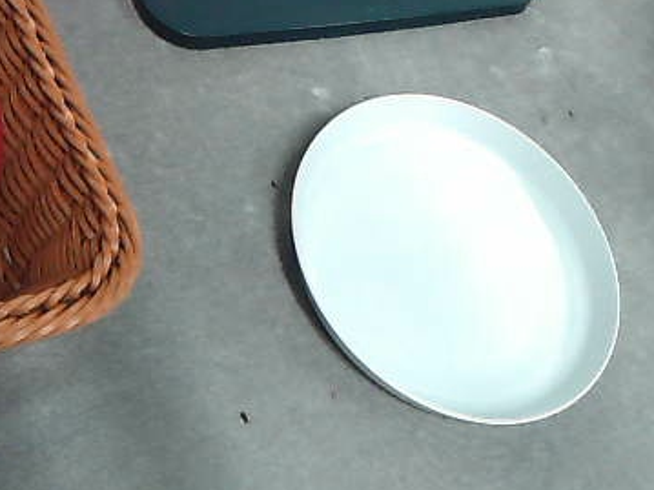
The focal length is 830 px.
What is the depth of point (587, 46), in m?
0.559
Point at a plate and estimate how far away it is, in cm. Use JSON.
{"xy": [456, 255], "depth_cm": 43.4}
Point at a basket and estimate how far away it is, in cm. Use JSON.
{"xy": [48, 259], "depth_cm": 31.4}
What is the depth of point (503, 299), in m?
0.436
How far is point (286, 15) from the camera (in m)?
0.449
